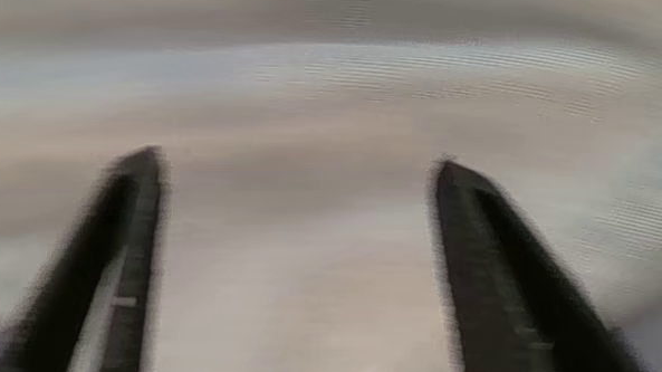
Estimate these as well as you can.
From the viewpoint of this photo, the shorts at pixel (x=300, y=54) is 25.8cm away.
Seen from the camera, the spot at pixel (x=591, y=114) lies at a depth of 24.7cm.
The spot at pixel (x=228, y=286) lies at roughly 28.4cm from the camera.
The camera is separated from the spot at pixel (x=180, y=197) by 27.9cm.
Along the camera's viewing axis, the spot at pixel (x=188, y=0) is 27.2cm out.
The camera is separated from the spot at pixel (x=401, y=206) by 26.3cm.
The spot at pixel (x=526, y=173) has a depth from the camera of 25.3cm.
